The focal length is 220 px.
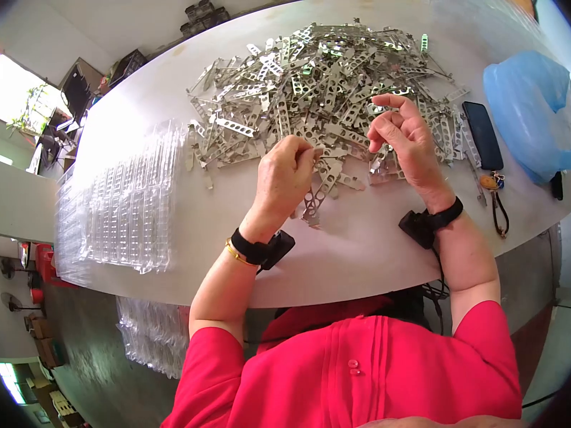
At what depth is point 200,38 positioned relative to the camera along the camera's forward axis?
53.1 centimetres

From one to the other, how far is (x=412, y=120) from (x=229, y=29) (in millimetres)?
649

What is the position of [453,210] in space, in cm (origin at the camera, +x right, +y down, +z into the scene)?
(24.8, -0.1, 25.2)

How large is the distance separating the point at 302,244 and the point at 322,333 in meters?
0.16

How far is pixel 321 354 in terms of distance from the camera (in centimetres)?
22.4

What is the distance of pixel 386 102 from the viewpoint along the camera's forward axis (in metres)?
0.25

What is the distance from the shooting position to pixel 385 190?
36.8 cm

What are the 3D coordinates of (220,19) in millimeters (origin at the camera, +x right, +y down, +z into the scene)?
(-629, -1851, 1404)

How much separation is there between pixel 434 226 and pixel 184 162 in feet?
1.70

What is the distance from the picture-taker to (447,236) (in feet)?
0.88

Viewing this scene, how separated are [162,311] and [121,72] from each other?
2.39 meters

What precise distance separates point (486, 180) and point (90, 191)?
41.36 inches

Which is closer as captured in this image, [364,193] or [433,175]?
[433,175]

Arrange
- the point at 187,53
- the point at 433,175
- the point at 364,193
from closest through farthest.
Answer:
the point at 433,175, the point at 364,193, the point at 187,53

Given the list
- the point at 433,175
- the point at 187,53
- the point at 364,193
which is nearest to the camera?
the point at 433,175

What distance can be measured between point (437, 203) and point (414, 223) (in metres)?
0.06

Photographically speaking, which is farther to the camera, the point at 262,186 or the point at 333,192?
the point at 333,192

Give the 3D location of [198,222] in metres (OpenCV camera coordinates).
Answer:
(-0.184, 0.020, 0.438)

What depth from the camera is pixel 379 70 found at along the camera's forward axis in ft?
1.18

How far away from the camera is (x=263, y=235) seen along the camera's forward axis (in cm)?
30.3

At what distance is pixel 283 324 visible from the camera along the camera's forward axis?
46.1cm

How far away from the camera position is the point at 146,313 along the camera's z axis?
25.19 inches
